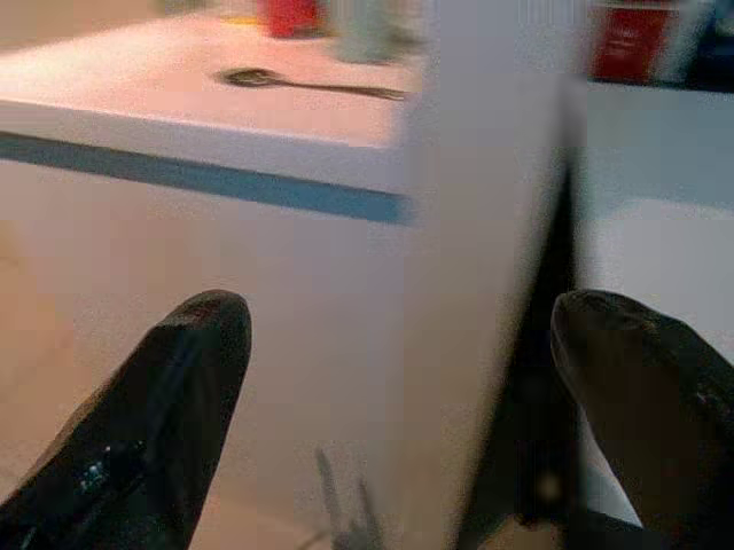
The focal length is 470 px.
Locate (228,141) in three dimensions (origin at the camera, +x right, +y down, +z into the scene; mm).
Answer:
(-110, -103, 366)

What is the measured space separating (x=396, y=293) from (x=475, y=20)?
0.739 ft

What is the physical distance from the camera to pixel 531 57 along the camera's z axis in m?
0.263

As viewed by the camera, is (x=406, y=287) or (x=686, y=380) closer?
(x=686, y=380)

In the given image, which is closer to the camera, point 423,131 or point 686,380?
point 686,380

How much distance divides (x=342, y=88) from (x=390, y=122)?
140 mm

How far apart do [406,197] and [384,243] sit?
50 mm

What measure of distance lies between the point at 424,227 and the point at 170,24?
2.158 ft

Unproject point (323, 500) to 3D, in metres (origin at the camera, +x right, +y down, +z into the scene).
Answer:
(-0.070, 0.365, 0.738)

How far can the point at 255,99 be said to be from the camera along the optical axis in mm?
411

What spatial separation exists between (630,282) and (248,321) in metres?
0.315

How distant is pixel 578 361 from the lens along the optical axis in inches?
3.69

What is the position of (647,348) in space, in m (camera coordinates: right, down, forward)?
(0.044, 0.012, 0.073)

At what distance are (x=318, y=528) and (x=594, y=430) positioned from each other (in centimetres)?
85.3

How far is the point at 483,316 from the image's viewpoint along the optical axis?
39.2cm

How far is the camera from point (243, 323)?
0.325ft

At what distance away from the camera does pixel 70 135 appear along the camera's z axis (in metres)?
0.421

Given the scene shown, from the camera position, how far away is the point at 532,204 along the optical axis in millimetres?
325

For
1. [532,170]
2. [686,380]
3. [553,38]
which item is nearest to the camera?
[686,380]

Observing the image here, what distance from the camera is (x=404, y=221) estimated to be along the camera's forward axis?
365mm

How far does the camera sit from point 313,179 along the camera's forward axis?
36.0 centimetres

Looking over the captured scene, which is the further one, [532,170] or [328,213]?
[328,213]

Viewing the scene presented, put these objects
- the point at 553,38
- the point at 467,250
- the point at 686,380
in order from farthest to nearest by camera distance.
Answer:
1. the point at 467,250
2. the point at 553,38
3. the point at 686,380
